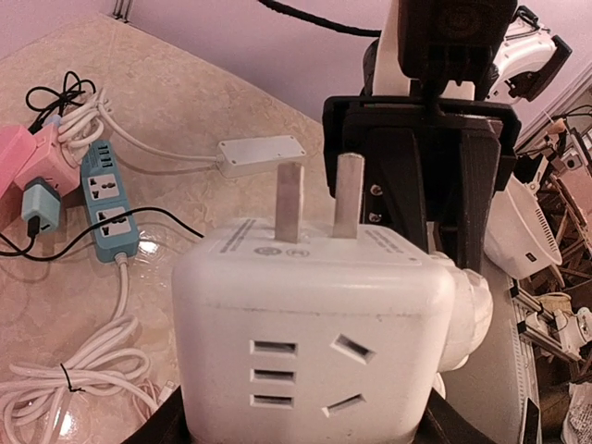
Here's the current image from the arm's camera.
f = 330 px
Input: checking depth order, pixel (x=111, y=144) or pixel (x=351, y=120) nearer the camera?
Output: pixel (x=351, y=120)
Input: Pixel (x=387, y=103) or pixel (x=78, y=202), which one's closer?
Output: pixel (x=387, y=103)
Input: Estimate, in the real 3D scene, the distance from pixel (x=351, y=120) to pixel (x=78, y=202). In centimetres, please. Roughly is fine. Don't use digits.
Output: thirty-five centimetres
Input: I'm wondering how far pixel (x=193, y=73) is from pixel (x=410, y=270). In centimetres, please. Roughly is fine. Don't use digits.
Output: sixty-six centimetres
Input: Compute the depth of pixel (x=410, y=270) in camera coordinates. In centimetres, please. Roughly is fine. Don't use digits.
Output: five centimetres
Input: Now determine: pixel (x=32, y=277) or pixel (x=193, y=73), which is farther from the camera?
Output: pixel (x=193, y=73)
